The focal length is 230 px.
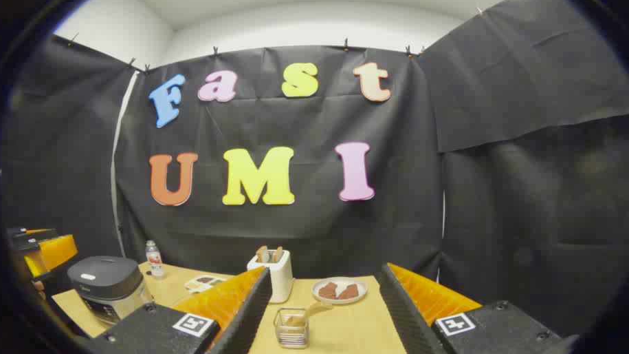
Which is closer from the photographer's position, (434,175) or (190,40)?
(434,175)

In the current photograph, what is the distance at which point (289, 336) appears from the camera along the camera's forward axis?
36.9cm

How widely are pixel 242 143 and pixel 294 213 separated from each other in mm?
470

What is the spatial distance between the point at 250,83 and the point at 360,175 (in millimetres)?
833

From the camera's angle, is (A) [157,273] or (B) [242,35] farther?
(B) [242,35]

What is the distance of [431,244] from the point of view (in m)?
0.941

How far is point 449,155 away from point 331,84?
0.772 m

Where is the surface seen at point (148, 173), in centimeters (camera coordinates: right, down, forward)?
(-92.8, -3.3, 96.6)

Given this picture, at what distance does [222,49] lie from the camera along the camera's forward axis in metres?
1.258

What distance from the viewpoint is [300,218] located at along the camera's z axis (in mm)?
979

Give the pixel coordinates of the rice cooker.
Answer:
(106, 287)

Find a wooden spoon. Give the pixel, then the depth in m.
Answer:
[312, 310], 0.371 m

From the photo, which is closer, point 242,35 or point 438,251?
point 438,251

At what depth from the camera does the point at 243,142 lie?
3.456ft

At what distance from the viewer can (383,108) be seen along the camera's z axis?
108.5 cm

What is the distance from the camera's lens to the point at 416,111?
1.069 m

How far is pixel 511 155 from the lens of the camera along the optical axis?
0.591 meters

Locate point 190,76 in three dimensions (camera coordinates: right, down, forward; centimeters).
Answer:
(-78.2, -71.5, 107.6)

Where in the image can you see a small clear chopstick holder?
[291,329]

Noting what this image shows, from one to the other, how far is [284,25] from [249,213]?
1558 mm
